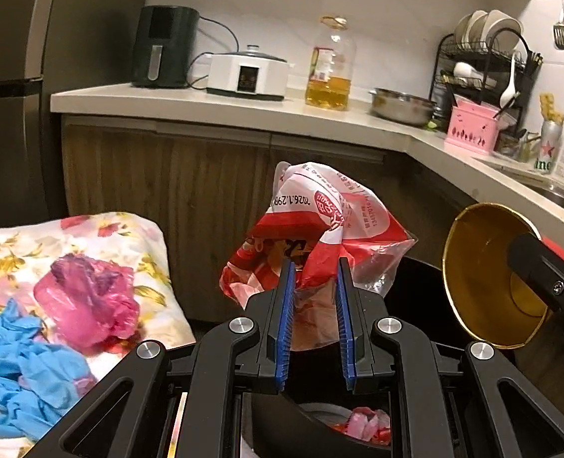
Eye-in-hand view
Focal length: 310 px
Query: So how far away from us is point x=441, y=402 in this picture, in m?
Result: 0.050 metres
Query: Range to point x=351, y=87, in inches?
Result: 46.2 inches
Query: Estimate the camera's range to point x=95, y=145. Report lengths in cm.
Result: 70.5 centimetres
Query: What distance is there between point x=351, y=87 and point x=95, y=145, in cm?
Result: 101.7 centimetres
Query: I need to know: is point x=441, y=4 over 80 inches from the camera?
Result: no
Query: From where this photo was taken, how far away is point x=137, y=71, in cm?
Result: 86.6 centimetres
